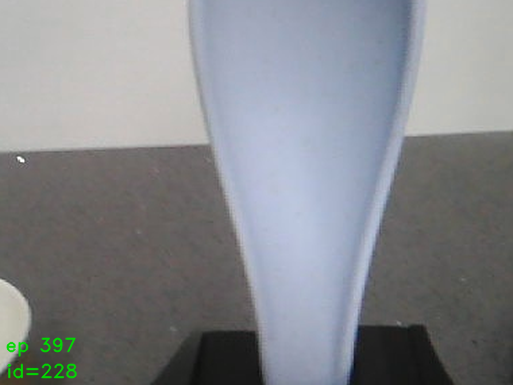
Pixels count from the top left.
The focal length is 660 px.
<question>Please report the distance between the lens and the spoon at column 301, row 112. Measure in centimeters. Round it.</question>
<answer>The camera depth at the spoon at column 301, row 112 is 11 centimeters.</answer>
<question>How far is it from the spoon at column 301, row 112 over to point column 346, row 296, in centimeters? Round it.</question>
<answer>The vector from the spoon at column 301, row 112 to point column 346, row 296 has a length of 3 centimeters.</answer>
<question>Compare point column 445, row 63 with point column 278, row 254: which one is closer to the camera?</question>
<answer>Looking at point column 445, row 63 and point column 278, row 254, the camera sits closer to point column 278, row 254.</answer>
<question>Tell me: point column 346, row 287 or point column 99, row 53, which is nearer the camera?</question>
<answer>Point column 346, row 287 and point column 99, row 53 differ in depth, and the closer of them is point column 346, row 287.</answer>
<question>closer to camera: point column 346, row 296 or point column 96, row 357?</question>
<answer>Of point column 346, row 296 and point column 96, row 357, the shallower in depth is point column 346, row 296.</answer>
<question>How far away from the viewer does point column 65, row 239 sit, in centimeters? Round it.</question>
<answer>The photo places point column 65, row 239 at a depth of 56 centimeters.</answer>
